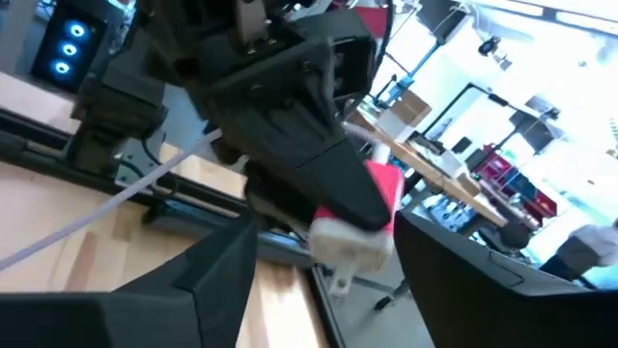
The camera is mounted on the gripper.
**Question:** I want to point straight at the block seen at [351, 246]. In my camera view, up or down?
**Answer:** Go down.

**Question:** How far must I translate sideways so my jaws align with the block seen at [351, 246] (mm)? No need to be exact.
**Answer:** 6mm to the right, more or less.

